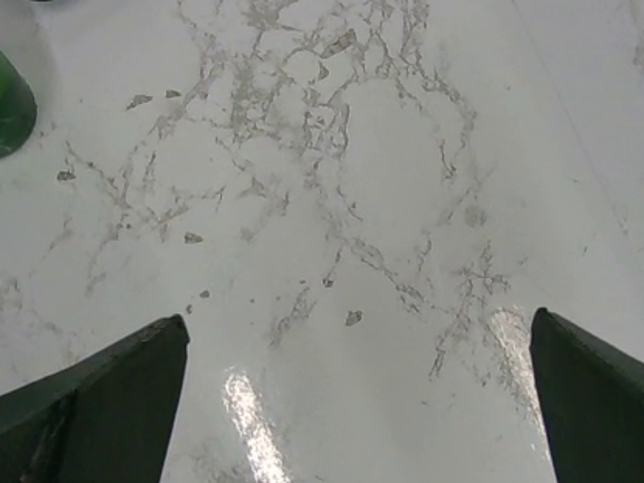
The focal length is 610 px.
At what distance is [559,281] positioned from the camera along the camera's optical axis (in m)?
0.345

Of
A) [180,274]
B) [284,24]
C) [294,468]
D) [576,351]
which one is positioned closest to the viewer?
[576,351]

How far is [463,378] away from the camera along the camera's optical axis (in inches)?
13.33

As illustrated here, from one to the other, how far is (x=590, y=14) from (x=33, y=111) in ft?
1.132

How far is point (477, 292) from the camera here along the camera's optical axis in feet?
1.137

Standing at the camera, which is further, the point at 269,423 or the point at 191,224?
the point at 191,224

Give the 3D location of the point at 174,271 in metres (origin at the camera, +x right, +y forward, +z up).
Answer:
(-0.085, 0.356, -0.017)

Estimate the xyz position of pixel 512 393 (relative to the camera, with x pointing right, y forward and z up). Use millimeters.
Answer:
(108, 336, -86)

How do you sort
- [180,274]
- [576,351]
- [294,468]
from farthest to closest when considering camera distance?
[180,274]
[294,468]
[576,351]

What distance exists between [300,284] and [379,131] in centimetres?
10.4

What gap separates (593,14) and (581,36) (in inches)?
0.69

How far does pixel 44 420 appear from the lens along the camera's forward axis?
8.7cm

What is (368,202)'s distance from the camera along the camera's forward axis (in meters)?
0.359

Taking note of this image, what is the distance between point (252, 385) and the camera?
1.125 feet

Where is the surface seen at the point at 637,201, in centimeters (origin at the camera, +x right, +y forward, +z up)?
(18.9, 35.2, 2.4)

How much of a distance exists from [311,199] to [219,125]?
72mm

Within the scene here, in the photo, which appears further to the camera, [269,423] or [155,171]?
[155,171]

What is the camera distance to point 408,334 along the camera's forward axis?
1.129 ft

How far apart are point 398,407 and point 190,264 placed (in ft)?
0.473

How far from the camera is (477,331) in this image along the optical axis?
343mm

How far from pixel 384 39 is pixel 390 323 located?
17.4 centimetres

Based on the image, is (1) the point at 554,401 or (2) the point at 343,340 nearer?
(1) the point at 554,401

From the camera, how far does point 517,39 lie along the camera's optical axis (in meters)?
0.373
